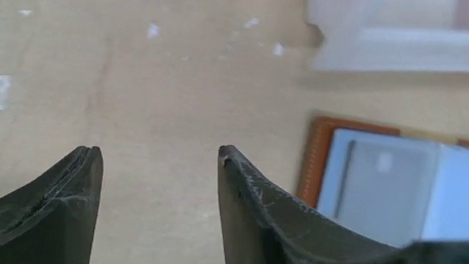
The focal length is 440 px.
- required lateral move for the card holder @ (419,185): Right
